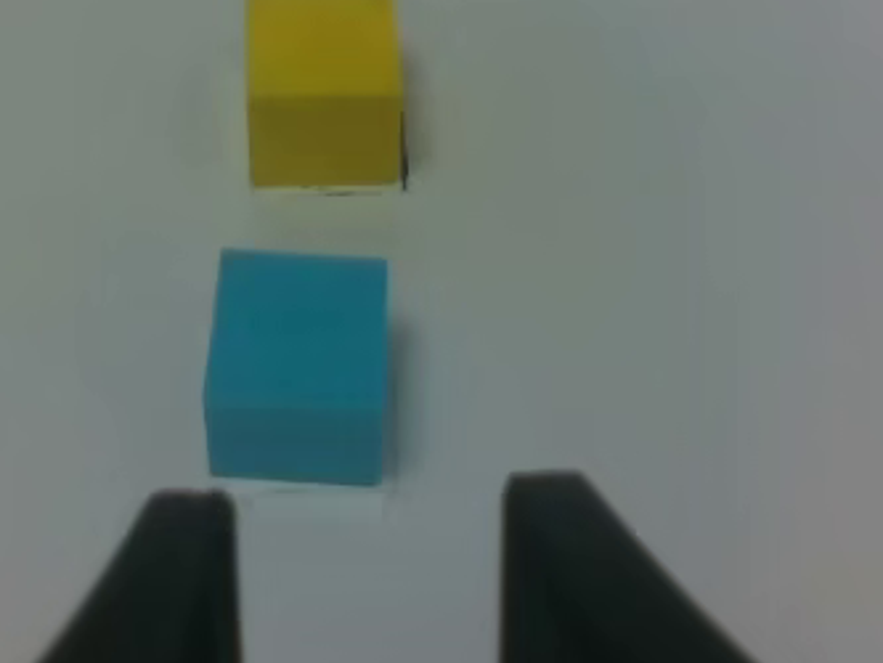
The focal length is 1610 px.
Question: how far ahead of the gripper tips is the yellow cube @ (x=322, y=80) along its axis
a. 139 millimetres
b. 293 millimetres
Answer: b.

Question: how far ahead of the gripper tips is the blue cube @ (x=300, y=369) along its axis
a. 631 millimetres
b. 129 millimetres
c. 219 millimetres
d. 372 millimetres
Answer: c.

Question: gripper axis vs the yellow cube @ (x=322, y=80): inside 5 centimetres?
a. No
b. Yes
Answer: a.

